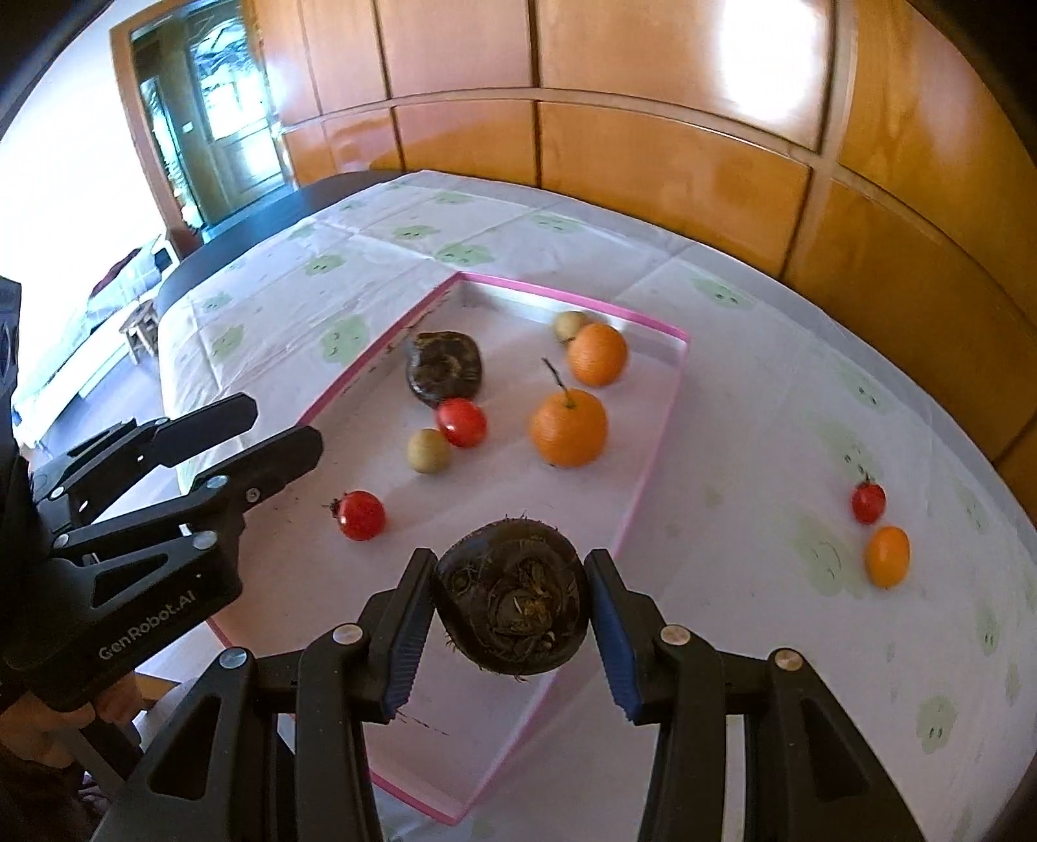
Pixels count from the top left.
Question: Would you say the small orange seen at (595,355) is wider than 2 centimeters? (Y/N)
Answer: Y.

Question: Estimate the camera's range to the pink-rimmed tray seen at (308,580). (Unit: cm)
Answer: Approx. 18.6 centimeters.

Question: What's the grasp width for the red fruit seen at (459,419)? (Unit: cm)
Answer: Approx. 2.4 centimeters.

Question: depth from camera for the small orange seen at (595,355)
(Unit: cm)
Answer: Approx. 22.5 centimeters.

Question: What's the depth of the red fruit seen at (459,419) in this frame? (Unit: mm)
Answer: Approx. 213 millimeters.

